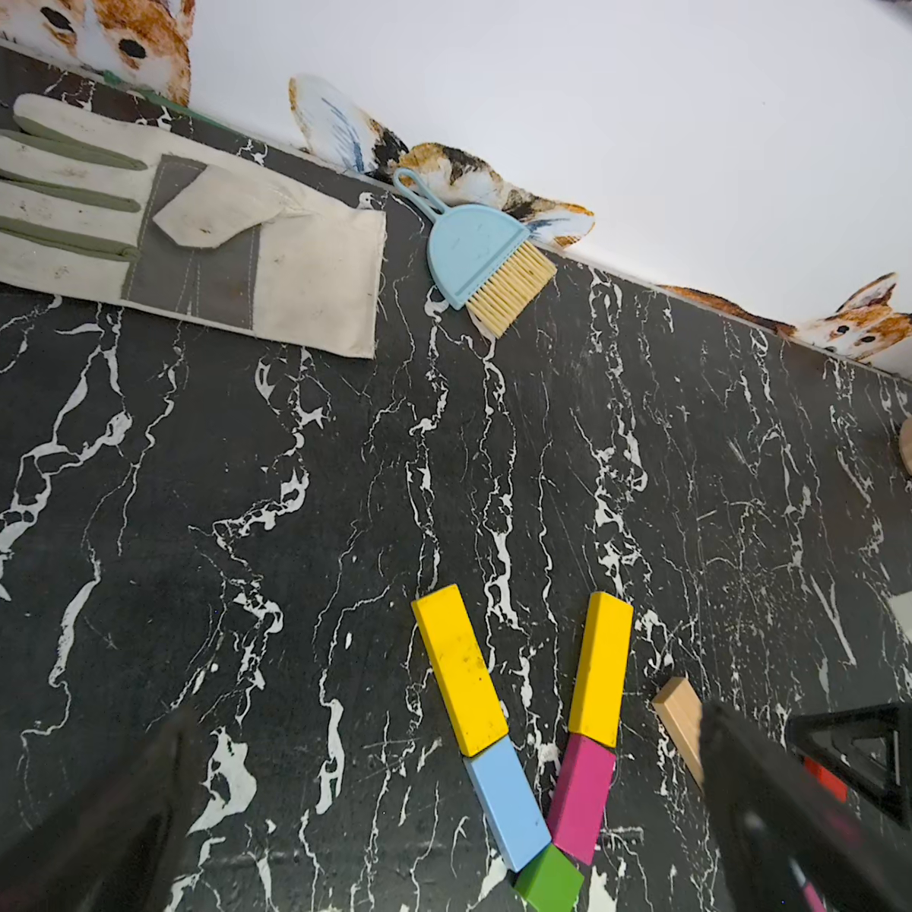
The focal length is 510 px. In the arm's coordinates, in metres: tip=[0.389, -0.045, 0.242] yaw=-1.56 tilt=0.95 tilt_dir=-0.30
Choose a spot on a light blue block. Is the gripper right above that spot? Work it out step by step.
Light blue block: at (518, 828)
Going straight down, the gripper lands at: (296, 700)
Error right in the picture ≈ 0.129 m
Error up in the picture ≈ -0.063 m
Picture right, in the arm's axes = (cos(yaw), sin(yaw)) = (cos(-1.56), sin(-1.56)) = (0.011, -1.000)
Picture up, in the arm's axes = (-sin(yaw), cos(yaw)) = (1.000, 0.011)
Move = error right · picture right + error up · picture up = 0.129 · (0.011, -1.000) + (-0.063) · (1.000, 0.011) = (-0.062, -0.130) m
Goal = tip + move = (0.389, -0.045) + (-0.062, -0.130) = (0.327, -0.175) m
Length of the move = √((-0.062)² + (-0.130)²) = 0.144 m
Lined up (within 0.02 m)? 0.144 ≥ 0.02, so no
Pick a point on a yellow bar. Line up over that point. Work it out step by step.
Yellow bar: at (448, 634)
Going straight down, the gripper lands at: (296, 700)
Error right in the picture ≈ 0.084 m
Error up in the picture ≈ 0.034 m
Picture right, in the arm's axes = (cos(yaw), sin(yaw)) = (cos(-1.56), sin(-1.56)) = (0.011, -1.000)
Picture up, in the arm's axes = (-sin(yaw), cos(yaw)) = (1.000, 0.011)
Move = error right · picture right + error up · picture up = 0.084 · (0.011, -1.000) + 0.034 · (1.000, 0.011) = (0.035, -0.084) m
Goal = tip + move = (0.389, -0.045) + (0.035, -0.084) = (0.424, -0.129) m
Length of the move = √(0.035² + (-0.084)²) = 0.091 m
Lined up before the move (within 0.02 m)? 0.091 ≥ 0.02, so no
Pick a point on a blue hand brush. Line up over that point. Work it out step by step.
Blue hand brush: at (493, 270)
Going straight down, the gripper lands at: (296, 700)
Error right in the picture ≈ 0.125 m
Error up in the picture ≈ 0.313 m
Picture right, in the arm's axes = (cos(yaw), sin(yaw)) = (cos(-1.56), sin(-1.56)) = (0.011, -1.000)
Picture up, in the arm's axes = (-sin(yaw), cos(yaw)) = (1.000, 0.011)
Move = error right · picture right + error up · picture up = 0.125 · (0.011, -1.000) + 0.313 · (1.000, 0.011) = (0.314, -0.122) m
Goal = tip + move = (0.389, -0.045) + (0.314, -0.122) = (0.703, -0.167) m
Length of the move = √(0.314² + (-0.122)²) = 0.337 m
Lined up before the move (within 0.02 m)? 0.337 ≥ 0.02, so no
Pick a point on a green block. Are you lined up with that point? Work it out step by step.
Green block: at (549, 881)
Going straight down, the gripper lands at: (296, 700)
Error right in the picture ≈ 0.147 m
Error up in the picture ≈ -0.089 m
Picture right, in the arm's axes = (cos(yaw), sin(yaw)) = (cos(-1.56), sin(-1.56)) = (0.011, -1.000)
Picture up, in the arm's axes = (-sin(yaw), cos(yaw)) = (1.000, 0.011)
Move = error right · picture right + error up · picture up = 0.147 · (0.011, -1.000) + (-0.089) · (1.000, 0.011) = (-0.087, -0.148) m
Goal = tip + move = (0.389, -0.045) + (-0.087, -0.148) = (0.302, -0.193) m
Length of the move = √((-0.087)² + (-0.148)²) = 0.172 m
Lined up (within 0.02 m)? 0.172 ≥ 0.02, so no
